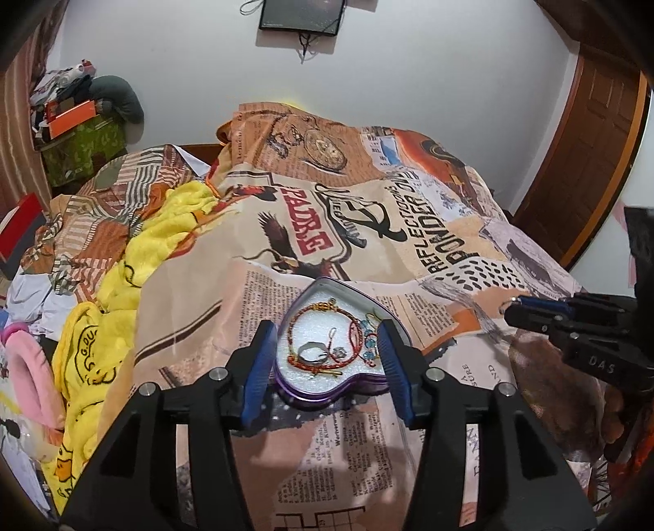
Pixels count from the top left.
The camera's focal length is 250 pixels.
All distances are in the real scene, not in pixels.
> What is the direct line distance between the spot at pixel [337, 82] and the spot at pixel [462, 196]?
approximately 1006 millimeters
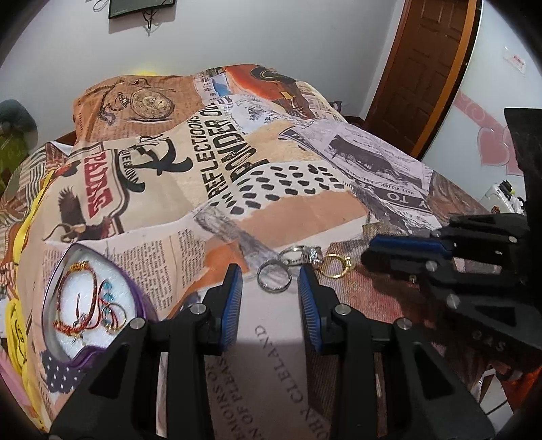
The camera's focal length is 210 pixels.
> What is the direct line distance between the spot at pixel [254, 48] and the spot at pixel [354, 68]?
approximately 990 millimeters
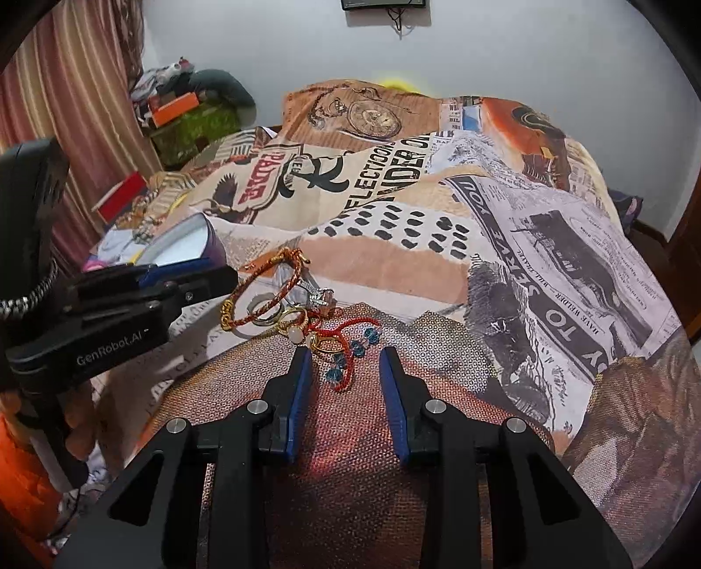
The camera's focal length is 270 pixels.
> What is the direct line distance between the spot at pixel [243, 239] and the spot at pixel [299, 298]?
approximately 144 millimeters
